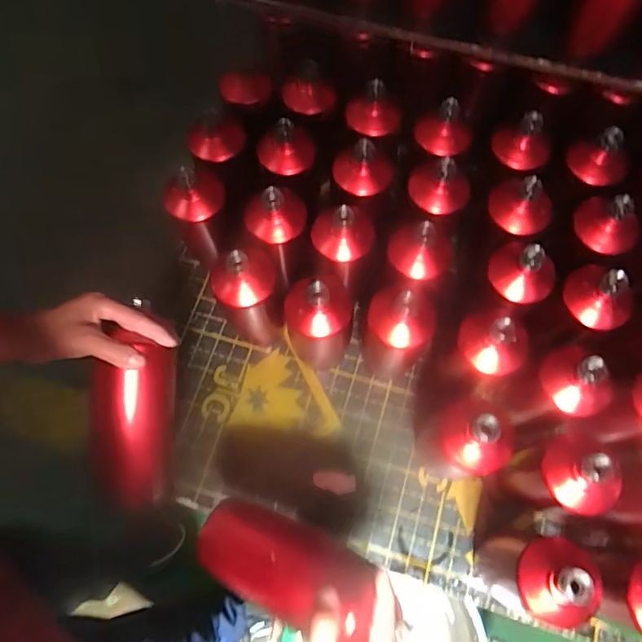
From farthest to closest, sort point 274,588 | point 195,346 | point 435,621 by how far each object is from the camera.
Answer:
point 435,621 → point 195,346 → point 274,588

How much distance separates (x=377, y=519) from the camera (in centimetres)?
64.7

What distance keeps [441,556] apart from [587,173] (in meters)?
0.523

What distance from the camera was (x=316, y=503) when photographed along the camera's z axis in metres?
0.659

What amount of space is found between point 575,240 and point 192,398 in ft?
1.819

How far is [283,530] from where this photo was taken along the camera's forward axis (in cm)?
48.0

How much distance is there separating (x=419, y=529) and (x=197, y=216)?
0.498m

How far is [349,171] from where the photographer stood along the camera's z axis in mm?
625

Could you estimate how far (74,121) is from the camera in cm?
178.4

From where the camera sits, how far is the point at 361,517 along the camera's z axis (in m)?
0.649

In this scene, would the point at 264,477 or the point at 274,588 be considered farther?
the point at 264,477

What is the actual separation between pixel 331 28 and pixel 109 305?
0.495 m

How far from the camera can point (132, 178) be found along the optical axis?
1.747m

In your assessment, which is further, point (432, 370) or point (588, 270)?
point (432, 370)

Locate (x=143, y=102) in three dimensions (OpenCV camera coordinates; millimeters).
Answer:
(-618, -763, 1724)

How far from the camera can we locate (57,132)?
1780mm

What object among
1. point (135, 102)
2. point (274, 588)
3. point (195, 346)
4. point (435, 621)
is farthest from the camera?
point (135, 102)

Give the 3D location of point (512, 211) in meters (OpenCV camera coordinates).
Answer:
(0.234, -0.134, 0.605)

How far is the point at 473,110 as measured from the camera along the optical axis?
2.438 feet

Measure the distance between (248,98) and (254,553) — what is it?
0.565 meters

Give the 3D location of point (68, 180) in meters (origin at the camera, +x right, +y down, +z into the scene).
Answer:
(-0.857, -0.476, 1.674)

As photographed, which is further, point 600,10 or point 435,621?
point 435,621

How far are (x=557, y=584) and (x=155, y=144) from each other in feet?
5.768
